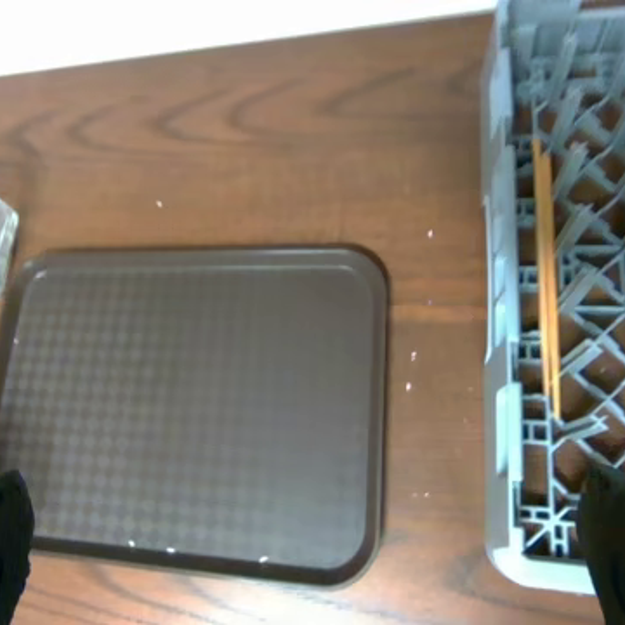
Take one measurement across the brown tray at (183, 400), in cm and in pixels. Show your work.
True span ≈ 30.3 cm
Edges: (172, 567), (182, 253)
Span in pixels = √((182 - 172)² + (567 - 253)²) = 314 px
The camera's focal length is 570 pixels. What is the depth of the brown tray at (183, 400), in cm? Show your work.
Distance = focal length · true span / span in pixels = 570 · 30.3 / 314 = 55.0 cm
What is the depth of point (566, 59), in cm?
48.9
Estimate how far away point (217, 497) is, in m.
0.510
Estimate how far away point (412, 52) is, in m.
0.609
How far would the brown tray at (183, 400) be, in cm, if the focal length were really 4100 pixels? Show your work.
Distance = focal length · true span / span in pixels = 4100 · 30.3 / 314 = 395.6 cm
